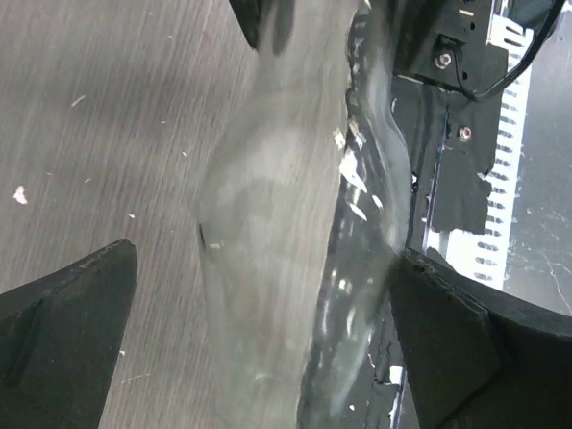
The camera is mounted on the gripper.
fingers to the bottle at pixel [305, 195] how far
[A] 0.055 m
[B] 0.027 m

A

